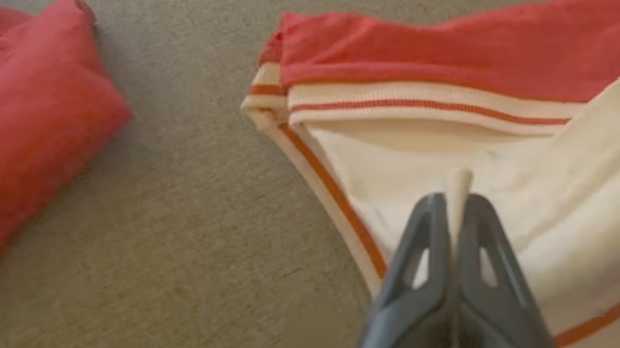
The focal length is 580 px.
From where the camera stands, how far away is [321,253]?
18.7 centimetres

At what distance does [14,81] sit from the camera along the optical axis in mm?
210

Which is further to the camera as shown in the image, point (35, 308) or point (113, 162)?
point (113, 162)

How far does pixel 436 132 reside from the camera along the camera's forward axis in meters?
0.173

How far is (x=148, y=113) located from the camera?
0.749ft

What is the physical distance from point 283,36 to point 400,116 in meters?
0.051

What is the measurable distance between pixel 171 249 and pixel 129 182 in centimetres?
3.1

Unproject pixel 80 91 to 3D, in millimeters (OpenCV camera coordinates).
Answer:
(-70, -26, 204)

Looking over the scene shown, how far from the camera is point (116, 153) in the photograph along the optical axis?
220mm

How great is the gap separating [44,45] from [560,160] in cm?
17.2

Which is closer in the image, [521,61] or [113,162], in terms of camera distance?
[521,61]

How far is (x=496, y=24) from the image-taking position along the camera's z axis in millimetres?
197

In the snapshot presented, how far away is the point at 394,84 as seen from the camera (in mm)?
182

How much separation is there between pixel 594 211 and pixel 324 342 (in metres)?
0.086

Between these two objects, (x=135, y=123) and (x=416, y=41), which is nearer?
(x=416, y=41)

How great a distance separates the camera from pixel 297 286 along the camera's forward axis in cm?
18.3

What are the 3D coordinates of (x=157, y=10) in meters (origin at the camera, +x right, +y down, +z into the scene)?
(-0.061, -0.068, 0.260)

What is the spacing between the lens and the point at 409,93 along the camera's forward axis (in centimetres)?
17.9

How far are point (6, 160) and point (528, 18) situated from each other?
6.77 inches

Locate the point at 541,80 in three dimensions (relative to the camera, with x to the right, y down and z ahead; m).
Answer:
(0.075, -0.031, 0.181)

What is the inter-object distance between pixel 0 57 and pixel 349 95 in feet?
0.431
